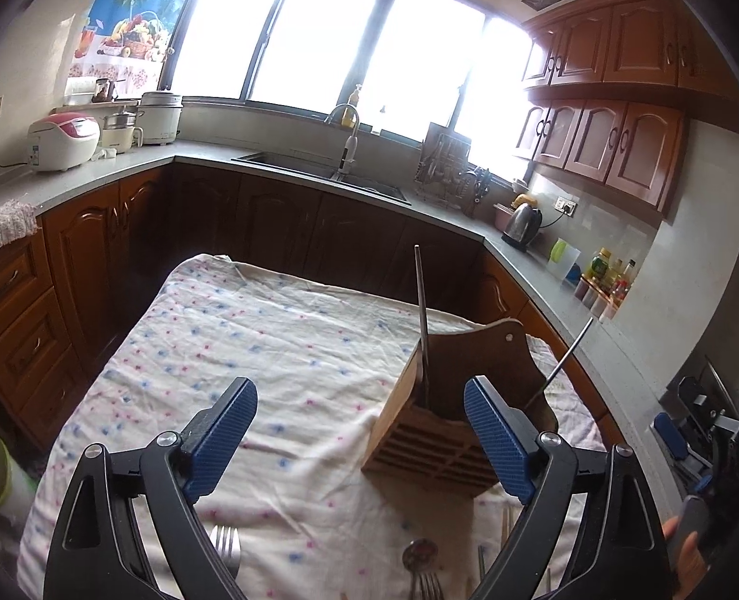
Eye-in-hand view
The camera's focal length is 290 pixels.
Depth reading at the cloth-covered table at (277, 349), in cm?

Its depth is about 37.2 centimetres.

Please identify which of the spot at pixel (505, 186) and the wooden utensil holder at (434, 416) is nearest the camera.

Pretty sure it's the wooden utensil holder at (434, 416).

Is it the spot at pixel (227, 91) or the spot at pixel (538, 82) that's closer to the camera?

It's the spot at pixel (538, 82).

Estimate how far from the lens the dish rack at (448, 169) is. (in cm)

It's roughly 141.3 centimetres from the lens.

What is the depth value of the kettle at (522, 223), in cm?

Roughly 125.0 centimetres.

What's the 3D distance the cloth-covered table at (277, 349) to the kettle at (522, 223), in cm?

Best guess: 130.5 centimetres.

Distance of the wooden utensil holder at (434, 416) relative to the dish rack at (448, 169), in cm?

148.2 centimetres or so.

